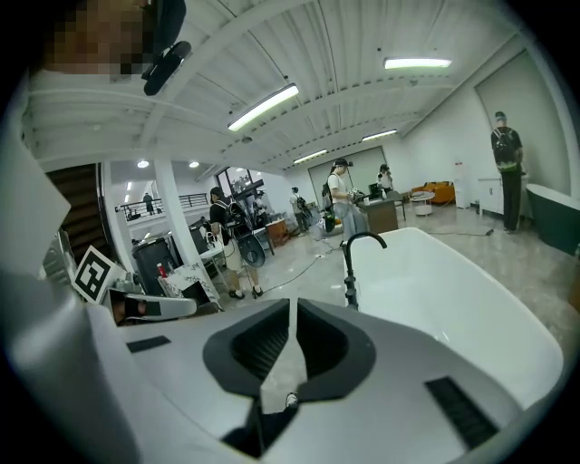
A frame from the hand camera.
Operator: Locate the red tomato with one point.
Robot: Not in view.
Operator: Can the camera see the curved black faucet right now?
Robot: Yes.
